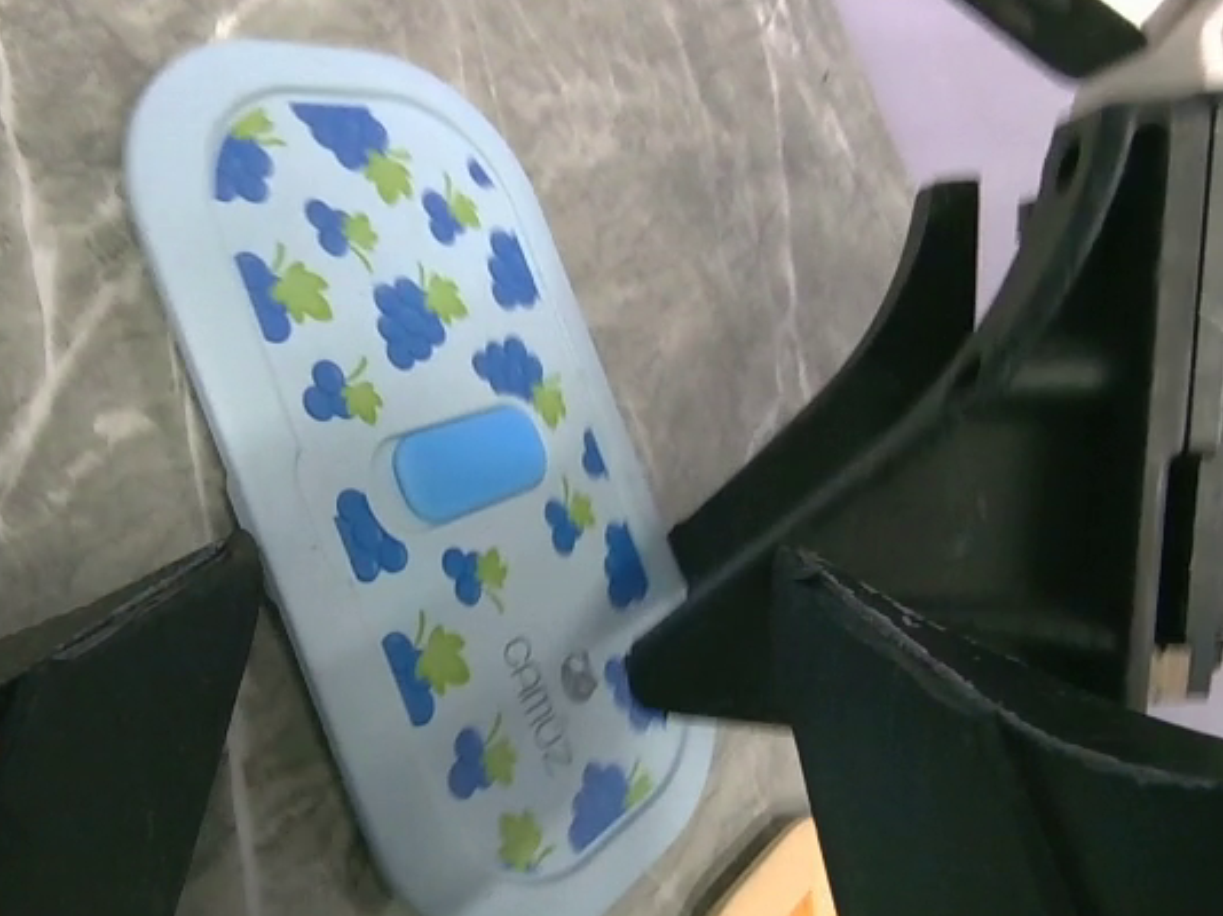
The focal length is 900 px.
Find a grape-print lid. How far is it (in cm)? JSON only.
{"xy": [438, 484], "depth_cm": 18.0}
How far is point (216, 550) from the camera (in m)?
0.136
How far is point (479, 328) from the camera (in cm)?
19.9
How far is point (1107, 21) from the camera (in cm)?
17.1
